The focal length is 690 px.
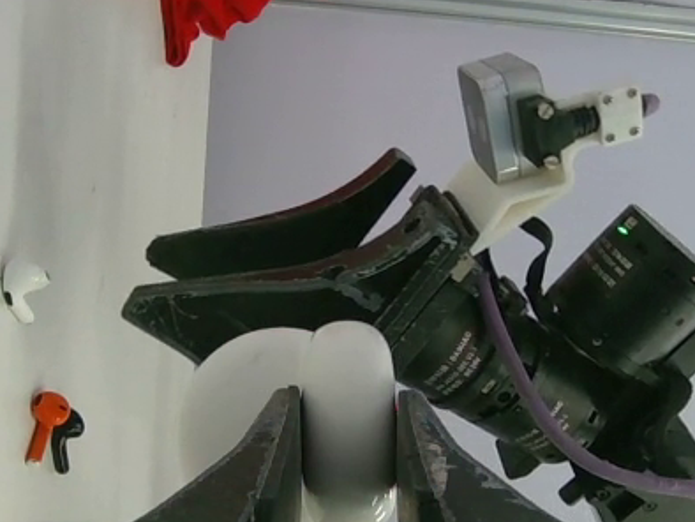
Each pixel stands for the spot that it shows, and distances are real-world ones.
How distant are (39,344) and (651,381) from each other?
27.0 cm

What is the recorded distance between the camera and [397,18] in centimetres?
85.1

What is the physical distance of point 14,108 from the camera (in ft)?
0.891

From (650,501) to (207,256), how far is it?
0.738 ft

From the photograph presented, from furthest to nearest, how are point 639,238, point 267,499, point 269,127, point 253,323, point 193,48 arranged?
point 269,127, point 193,48, point 639,238, point 253,323, point 267,499

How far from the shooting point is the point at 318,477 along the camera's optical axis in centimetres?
13.7

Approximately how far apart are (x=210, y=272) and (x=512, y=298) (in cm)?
13.2

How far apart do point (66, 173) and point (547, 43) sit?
69.2 centimetres

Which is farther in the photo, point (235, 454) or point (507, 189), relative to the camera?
point (507, 189)

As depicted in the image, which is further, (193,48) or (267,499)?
(193,48)

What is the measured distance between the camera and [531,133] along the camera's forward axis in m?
0.251

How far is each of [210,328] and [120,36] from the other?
236 millimetres

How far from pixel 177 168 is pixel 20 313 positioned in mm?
339

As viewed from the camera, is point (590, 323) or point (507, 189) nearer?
point (507, 189)

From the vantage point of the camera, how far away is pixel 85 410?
0.373m

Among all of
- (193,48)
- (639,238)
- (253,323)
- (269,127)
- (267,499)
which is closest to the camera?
(267,499)

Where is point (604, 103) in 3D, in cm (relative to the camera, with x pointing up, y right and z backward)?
(5.6, 9.1, -24.5)

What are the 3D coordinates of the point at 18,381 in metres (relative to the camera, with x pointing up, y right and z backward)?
(-0.050, -0.136, -0.282)

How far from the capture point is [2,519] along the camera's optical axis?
0.269 meters

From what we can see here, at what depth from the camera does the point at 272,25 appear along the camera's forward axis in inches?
33.14

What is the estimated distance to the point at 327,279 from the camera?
0.799 ft

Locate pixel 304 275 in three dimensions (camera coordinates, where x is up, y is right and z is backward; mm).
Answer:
(-6, -15, -248)

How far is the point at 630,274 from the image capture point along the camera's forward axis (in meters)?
0.279
